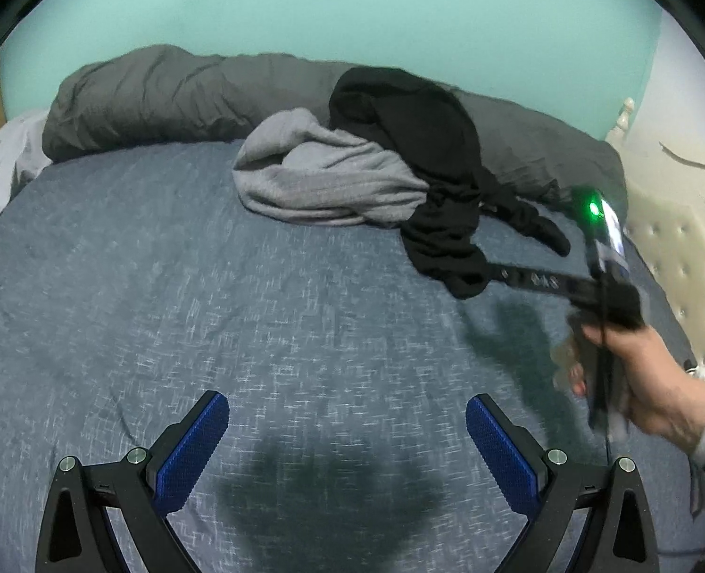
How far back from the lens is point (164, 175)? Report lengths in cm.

approximately 42.3 cm

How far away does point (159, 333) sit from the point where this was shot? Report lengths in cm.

approximately 24.1 cm

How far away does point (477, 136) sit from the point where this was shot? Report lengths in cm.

approximately 53.2 cm

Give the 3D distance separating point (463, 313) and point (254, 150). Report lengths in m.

approximately 0.404 m

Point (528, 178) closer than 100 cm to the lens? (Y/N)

Y

